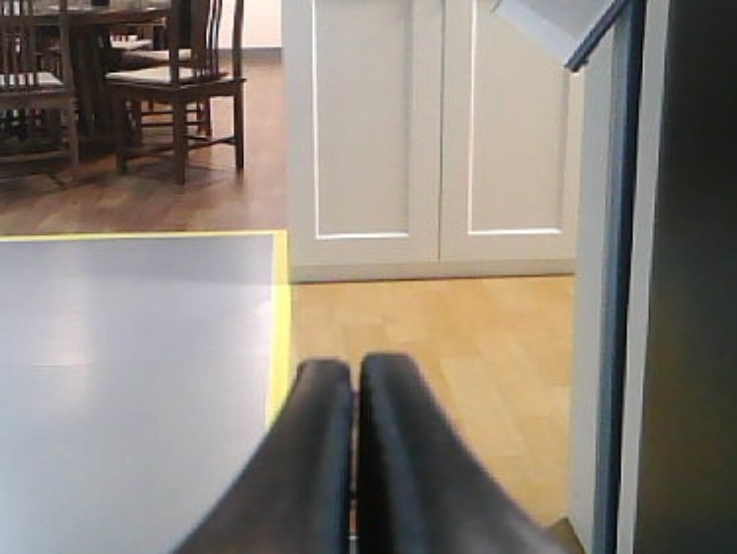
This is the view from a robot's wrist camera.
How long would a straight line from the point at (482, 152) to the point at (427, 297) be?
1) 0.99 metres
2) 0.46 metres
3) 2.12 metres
2) 0.46 metres
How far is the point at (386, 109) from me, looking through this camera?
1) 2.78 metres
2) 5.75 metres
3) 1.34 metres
1) 2.78 metres
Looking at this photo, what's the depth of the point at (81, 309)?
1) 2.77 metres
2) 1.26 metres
1) 2.77 metres
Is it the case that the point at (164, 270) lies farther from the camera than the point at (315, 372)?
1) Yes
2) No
1) Yes
